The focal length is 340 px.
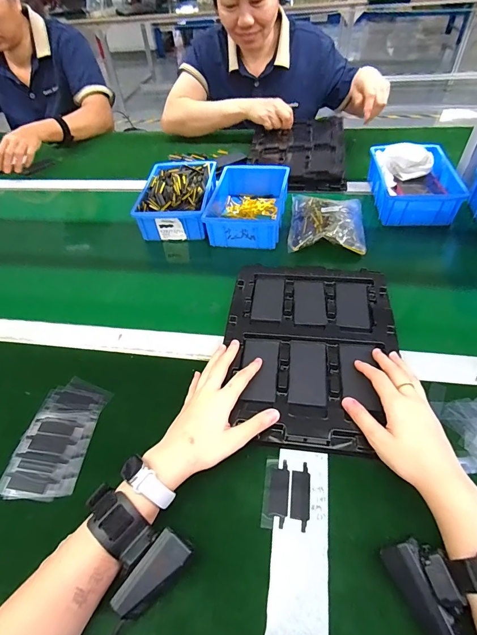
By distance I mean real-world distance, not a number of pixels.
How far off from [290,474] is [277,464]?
18mm

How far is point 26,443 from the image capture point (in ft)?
1.342

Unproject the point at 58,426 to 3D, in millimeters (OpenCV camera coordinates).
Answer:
(-221, 134, 418)

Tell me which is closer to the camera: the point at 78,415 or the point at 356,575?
the point at 356,575

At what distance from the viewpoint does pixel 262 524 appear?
0.334 metres

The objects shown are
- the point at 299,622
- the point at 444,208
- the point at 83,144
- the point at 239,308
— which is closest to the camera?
the point at 299,622

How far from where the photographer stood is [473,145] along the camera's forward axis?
642mm

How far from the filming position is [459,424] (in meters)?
0.382

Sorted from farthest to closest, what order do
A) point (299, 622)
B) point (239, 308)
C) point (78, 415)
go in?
point (239, 308) → point (78, 415) → point (299, 622)

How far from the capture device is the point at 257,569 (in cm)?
31.1

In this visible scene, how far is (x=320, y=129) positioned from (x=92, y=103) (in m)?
0.684

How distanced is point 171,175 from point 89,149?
46.6 centimetres

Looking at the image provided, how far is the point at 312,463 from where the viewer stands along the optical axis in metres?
0.368

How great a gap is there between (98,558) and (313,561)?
0.624ft

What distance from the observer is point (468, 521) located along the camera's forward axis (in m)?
0.275

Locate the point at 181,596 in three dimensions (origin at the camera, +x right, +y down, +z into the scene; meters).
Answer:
(-0.051, 0.248, 0.302)

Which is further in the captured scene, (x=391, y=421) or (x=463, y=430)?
(x=463, y=430)

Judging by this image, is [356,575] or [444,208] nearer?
[356,575]

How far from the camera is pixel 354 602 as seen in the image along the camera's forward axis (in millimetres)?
294

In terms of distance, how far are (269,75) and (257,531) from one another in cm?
107.1

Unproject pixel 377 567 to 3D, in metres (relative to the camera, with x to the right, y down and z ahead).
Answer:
(0.125, 0.227, 0.308)

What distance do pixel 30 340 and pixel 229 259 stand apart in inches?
14.18

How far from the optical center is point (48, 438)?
0.409 metres
